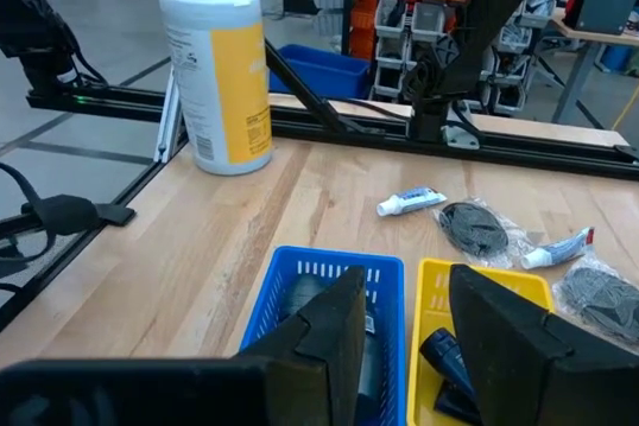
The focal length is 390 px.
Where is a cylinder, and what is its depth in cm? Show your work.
Location: (220, 81)
Edge pixels: (178, 89), (268, 79)
Apparent span = √((268 - 178)² + (89 - 79)²) = 91 px
True span ≈ 10.5 cm
Depth = focal length · true span / apparent span = 390 · 10.5 / 91 = 45.0 cm
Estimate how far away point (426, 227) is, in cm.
46.8
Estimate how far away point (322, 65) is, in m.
2.321
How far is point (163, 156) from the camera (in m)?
0.530
